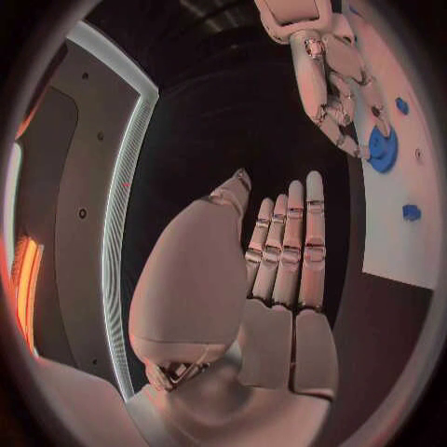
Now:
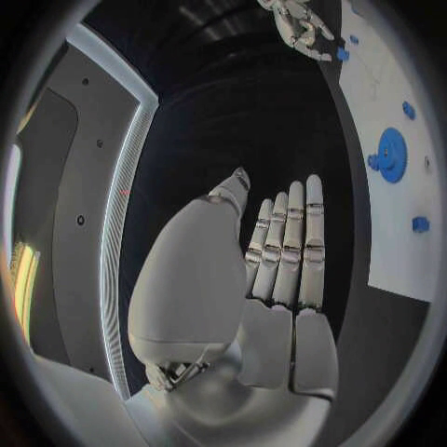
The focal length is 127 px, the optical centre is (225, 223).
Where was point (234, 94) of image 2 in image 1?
[235, 86]
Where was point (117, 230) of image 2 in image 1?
[119, 221]
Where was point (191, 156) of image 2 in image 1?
[192, 148]
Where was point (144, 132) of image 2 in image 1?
[145, 124]
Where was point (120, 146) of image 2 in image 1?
[121, 139]
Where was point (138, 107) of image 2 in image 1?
[138, 99]
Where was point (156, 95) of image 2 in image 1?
[157, 87]
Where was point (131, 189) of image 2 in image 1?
[132, 181]
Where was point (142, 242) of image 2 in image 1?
[143, 233]
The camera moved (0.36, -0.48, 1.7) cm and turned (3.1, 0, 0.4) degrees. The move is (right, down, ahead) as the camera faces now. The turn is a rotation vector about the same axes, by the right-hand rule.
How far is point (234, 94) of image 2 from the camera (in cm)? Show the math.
Same point in image 1: (235, 86)
Lens distortion: small
Corrected for the turn = (235, 86) rotated by (-3.1, 0, -0.4) degrees = (234, 100)
Parallax in y = 100 - 94 = 6 px, too small to triangulate
Depth by eye ≈ 72.3 cm
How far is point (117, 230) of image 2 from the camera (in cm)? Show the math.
Same point in image 1: (119, 221)
Lens distortion: too large to triangulate
Depth by eye ≈ 92.1 cm
